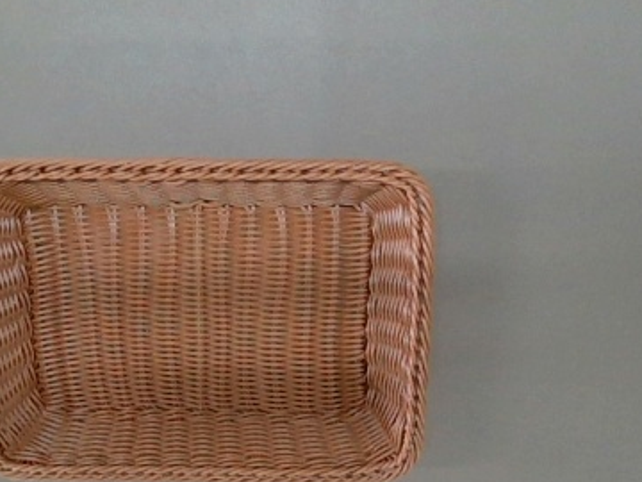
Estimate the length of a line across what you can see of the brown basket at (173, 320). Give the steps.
Physical size: about 23.5 cm
Edges: (190, 161), (190, 479)
Size in the image = 479 - 161 = 318 px
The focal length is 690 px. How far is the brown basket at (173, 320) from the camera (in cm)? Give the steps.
Depth = focal length * physical size / size in the image = 690 * 23.5 / 318 = 51.0 cm
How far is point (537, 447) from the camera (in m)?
0.578
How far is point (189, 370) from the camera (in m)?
0.564
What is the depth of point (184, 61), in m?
0.519
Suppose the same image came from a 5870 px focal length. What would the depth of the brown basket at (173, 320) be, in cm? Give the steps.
Depth = focal length * physical size / size in the image = 5870 * 23.5 / 318 = 433.8 cm
